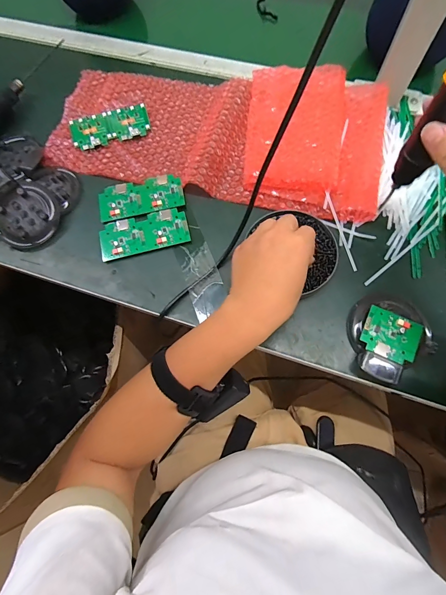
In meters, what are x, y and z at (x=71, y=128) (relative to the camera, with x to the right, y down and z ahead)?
(-0.231, -0.256, 0.469)

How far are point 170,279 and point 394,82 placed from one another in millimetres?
408

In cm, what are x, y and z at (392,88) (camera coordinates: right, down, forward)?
(23.6, -29.0, 42.9)

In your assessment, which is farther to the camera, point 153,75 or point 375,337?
point 153,75

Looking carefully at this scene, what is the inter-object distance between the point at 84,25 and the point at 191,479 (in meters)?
0.825

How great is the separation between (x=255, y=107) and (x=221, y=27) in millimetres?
324

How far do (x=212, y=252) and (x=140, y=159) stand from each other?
0.604 ft

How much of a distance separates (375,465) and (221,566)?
34.3 centimetres

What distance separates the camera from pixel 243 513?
30.1 cm

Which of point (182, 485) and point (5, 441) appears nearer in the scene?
point (182, 485)

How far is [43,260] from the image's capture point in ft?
1.338

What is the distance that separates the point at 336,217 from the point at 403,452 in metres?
0.680

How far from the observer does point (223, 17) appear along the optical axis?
61.1cm

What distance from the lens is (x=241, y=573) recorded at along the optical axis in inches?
9.14

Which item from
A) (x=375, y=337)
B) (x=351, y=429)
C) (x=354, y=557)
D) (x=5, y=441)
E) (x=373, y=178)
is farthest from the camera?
(x=5, y=441)

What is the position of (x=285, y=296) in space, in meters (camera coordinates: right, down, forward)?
(0.060, -0.001, 0.298)

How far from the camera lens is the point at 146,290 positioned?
396mm

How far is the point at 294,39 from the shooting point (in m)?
0.603

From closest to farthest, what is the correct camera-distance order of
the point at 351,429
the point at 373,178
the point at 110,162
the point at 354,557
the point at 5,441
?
the point at 354,557 < the point at 373,178 < the point at 110,162 < the point at 351,429 < the point at 5,441

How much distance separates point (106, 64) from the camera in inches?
20.79

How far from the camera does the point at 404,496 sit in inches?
18.07

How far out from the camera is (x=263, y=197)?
1.385 feet

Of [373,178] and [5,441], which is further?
[5,441]
